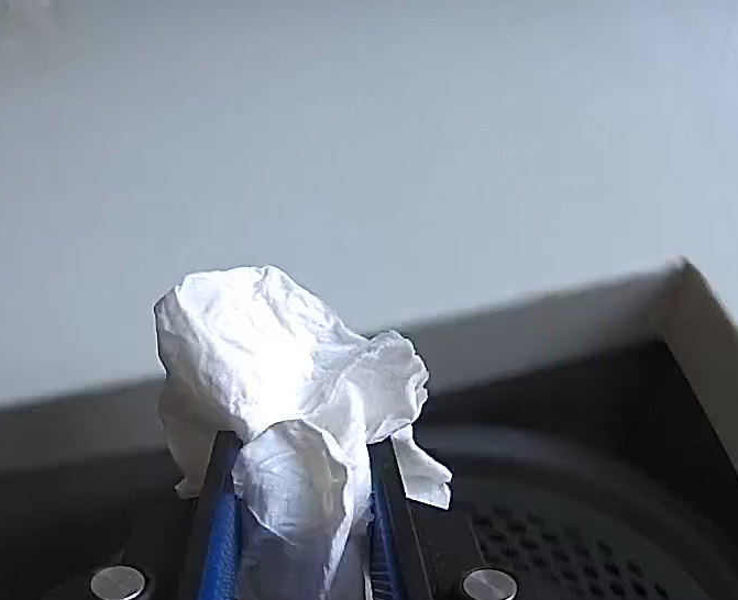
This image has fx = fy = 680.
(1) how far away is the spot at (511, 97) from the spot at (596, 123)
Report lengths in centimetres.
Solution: The Euclidean distance from the spot at (596, 123) to the spot at (511, 97) measures 3.8 centimetres.
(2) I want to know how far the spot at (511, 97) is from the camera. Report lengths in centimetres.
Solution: The camera sees the spot at (511, 97) at a depth of 27.2 centimetres.
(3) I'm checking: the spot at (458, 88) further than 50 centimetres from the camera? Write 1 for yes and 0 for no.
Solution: 0
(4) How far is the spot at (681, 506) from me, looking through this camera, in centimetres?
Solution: The spot at (681, 506) has a depth from the camera of 20.7 centimetres.
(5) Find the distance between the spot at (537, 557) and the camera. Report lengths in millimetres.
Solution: Relative to the camera, the spot at (537, 557) sits at a depth of 272 millimetres.
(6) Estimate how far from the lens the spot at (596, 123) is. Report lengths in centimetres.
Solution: Seen from the camera, the spot at (596, 123) lies at a depth of 25.5 centimetres.
